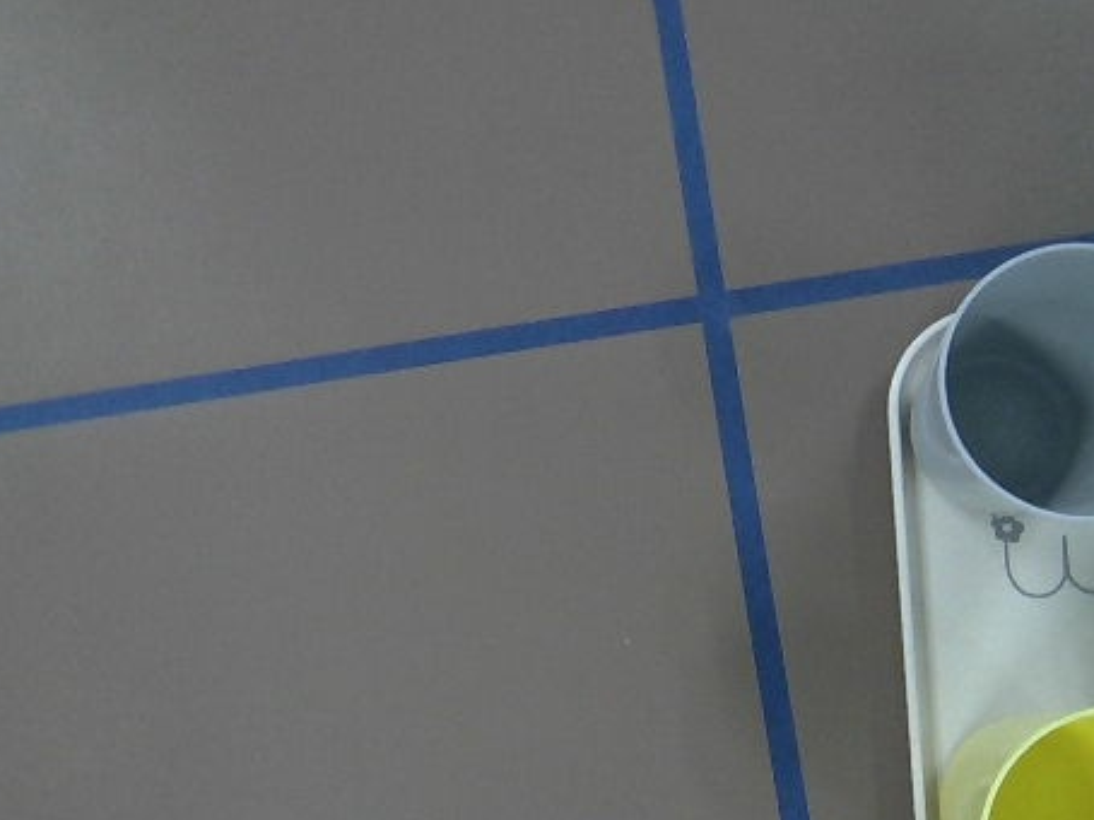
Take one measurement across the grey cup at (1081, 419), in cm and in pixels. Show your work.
Real span ≈ 8.5 cm
Endpoints: (1081, 244), (1081, 517)
Span in the image = 517 - 244 = 273 px
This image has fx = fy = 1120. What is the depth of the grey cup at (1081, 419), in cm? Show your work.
Depth = focal length × real span / span in the image = 1120 × 8.5 / 273 = 34.9 cm
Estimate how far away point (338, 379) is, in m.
0.416
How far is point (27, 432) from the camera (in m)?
0.423
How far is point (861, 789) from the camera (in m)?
0.387
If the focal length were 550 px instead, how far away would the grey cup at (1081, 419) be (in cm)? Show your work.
Depth = focal length × real span / span in the image = 550 × 8.5 / 273 = 17.1 cm
